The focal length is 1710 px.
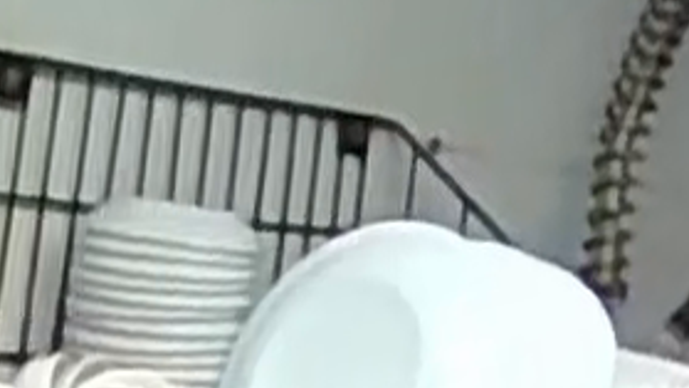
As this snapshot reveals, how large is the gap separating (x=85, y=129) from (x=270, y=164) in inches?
5.82

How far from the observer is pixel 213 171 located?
1.093m

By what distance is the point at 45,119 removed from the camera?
1005 millimetres

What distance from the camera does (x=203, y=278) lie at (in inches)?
38.66

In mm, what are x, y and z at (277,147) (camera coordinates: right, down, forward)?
(-44, -31, 1129)

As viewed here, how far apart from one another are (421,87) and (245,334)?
1.104 ft

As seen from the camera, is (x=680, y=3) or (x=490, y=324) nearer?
(x=490, y=324)

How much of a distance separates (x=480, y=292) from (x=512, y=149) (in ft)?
1.354

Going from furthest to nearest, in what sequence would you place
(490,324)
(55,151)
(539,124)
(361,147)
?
(539,124) > (361,147) > (55,151) > (490,324)

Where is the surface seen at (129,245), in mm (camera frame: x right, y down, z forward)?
(-125, 30, 988)

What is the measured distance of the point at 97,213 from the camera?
100.2 cm

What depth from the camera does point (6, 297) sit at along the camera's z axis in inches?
39.54

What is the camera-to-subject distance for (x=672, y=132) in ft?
4.199

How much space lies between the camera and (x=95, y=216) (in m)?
1.003

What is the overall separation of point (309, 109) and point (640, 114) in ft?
0.820

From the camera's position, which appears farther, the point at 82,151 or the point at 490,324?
the point at 82,151

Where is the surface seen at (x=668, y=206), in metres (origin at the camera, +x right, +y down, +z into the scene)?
(0.244, 0.009, 1.317)

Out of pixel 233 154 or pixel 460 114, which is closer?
pixel 233 154

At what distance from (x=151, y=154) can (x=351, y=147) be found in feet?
0.513

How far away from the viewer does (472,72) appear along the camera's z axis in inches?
50.56

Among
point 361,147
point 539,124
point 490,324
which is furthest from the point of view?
point 539,124

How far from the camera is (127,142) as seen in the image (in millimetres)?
1052

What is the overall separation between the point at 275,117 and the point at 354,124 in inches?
2.71
